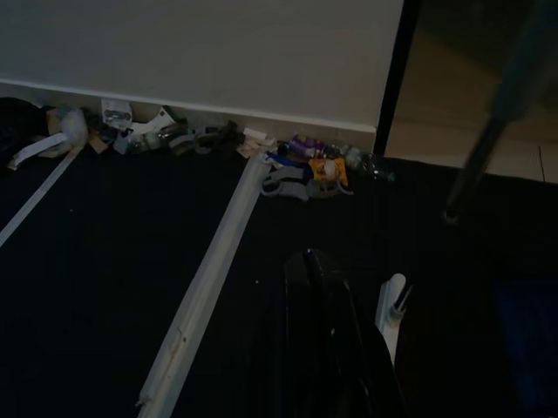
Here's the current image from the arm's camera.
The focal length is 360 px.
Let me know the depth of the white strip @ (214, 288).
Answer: 0.529 m.
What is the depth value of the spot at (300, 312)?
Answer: 0.079 m.
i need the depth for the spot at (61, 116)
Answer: 0.773 m.
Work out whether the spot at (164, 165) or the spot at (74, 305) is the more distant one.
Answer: The spot at (164, 165).
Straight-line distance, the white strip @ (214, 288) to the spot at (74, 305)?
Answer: 0.210 m.
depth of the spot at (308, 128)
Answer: 0.653 m.
